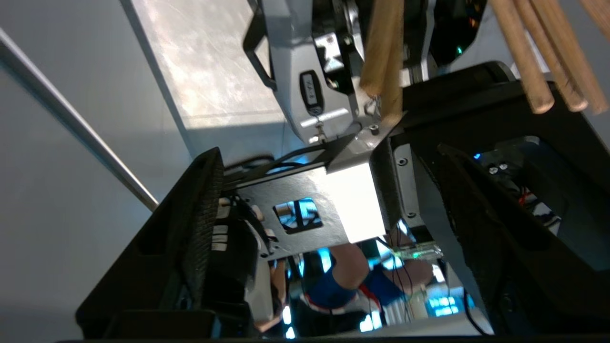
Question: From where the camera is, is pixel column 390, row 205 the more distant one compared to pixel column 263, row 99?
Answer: no

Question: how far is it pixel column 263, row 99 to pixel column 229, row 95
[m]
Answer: 0.115

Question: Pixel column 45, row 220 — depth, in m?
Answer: 0.333

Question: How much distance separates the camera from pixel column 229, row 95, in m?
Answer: 1.036

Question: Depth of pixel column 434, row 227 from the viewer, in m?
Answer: 0.352

